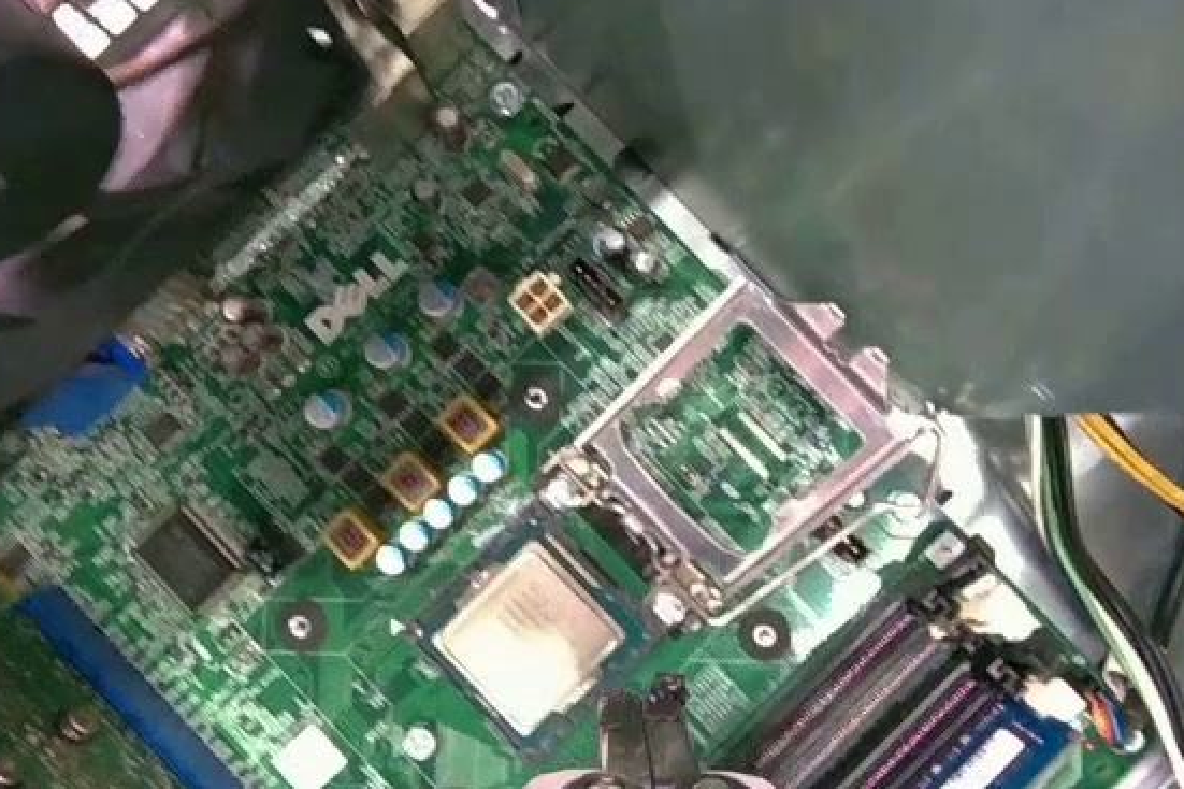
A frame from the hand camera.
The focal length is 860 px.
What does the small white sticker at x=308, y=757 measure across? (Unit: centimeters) It's about 1.4cm across.
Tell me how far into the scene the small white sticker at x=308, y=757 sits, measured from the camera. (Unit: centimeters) 19.3cm or so.
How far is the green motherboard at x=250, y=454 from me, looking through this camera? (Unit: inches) That's 7.7in.
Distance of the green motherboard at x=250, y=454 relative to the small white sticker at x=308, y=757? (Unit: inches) Just about 2.8in.
